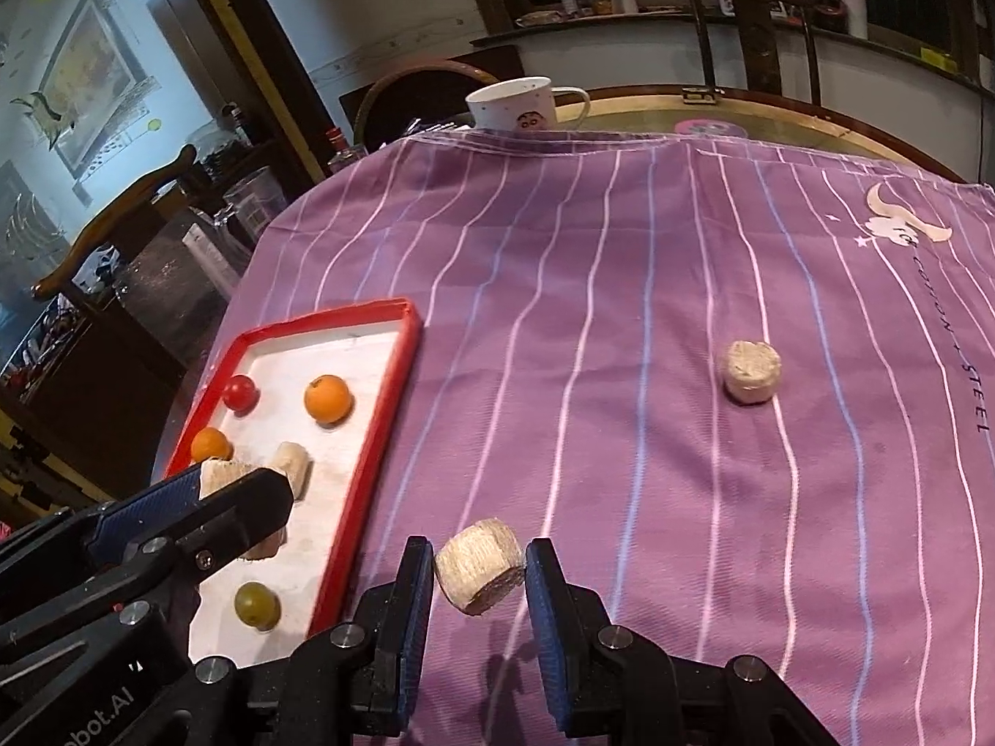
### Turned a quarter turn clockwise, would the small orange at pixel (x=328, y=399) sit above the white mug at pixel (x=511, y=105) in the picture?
yes

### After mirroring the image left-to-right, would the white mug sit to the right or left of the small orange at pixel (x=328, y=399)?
left

